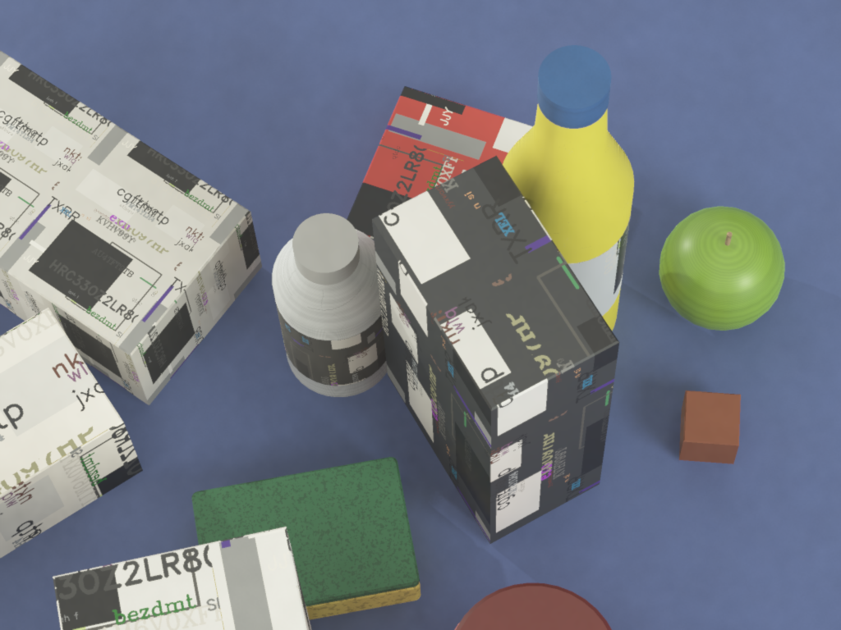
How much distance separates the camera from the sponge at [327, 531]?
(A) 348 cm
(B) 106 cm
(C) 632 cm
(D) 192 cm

B

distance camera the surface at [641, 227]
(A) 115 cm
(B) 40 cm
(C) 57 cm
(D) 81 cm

A

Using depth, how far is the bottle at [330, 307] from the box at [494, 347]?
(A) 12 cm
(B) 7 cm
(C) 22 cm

A

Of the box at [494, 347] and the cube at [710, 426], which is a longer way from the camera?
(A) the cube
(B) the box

A

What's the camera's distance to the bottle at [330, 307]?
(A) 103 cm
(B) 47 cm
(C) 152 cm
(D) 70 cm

A

